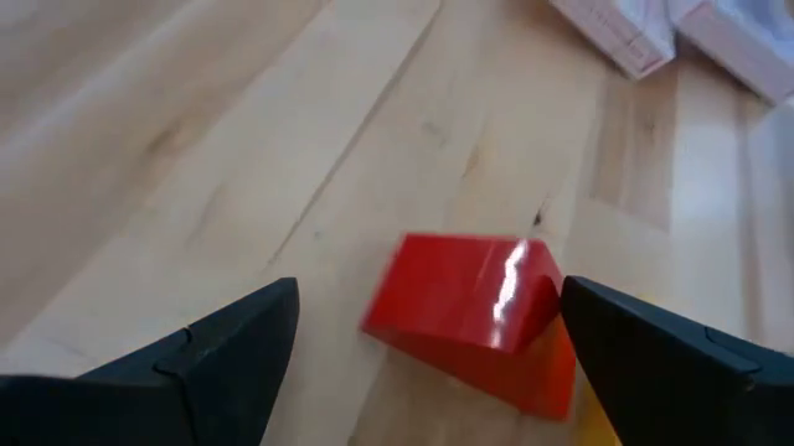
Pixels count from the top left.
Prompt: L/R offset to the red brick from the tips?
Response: It's 0.9 cm right.

